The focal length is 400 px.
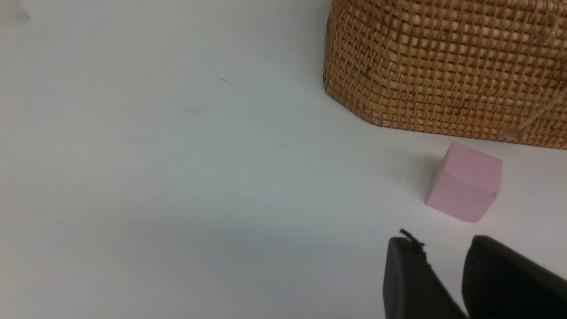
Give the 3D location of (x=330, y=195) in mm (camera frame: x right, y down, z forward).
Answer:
(29, 21, 267)

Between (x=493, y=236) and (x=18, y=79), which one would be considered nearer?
(x=493, y=236)

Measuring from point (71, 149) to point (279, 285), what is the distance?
16.2 centimetres

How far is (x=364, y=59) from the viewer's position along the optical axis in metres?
0.295

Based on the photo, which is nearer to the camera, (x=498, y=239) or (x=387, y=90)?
(x=498, y=239)

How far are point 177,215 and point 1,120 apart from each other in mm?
145

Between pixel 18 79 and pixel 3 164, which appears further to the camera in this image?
pixel 18 79

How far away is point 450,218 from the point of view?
0.881 ft

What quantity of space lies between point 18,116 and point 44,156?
4.6 centimetres

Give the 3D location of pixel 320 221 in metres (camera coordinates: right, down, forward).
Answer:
(0.021, 0.036, 0.251)

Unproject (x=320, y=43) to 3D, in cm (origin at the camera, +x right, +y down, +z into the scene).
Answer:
(3.5, -12.4, 40.8)

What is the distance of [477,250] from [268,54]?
30.6 cm

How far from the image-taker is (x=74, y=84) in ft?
1.010

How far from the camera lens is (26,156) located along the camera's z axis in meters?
0.253

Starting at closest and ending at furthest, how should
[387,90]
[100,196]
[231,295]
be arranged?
[231,295] < [100,196] < [387,90]

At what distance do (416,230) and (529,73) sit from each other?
0.143 meters

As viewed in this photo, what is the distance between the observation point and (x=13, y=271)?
201mm

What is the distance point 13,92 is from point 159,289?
197mm

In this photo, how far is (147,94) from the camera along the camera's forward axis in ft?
1.025

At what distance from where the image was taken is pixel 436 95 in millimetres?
301

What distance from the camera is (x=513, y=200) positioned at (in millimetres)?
289

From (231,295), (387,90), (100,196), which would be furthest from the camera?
(387,90)

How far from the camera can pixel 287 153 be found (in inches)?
11.35
